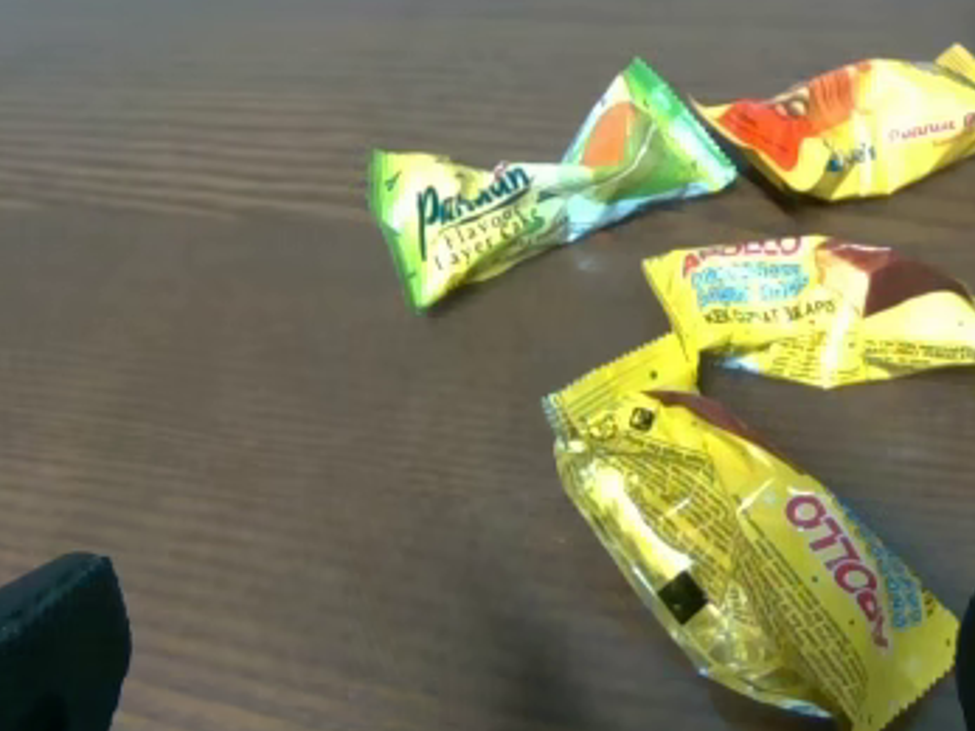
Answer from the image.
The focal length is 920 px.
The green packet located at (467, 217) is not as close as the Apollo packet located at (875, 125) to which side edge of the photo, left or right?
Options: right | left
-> right
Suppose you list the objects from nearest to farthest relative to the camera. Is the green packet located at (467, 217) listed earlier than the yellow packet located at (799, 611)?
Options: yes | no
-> no
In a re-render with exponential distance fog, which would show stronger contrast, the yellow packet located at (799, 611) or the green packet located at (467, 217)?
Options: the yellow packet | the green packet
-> the yellow packet
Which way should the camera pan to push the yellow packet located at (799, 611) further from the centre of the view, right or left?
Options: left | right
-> left
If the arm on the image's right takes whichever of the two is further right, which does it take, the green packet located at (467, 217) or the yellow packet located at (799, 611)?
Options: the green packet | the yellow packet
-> the yellow packet
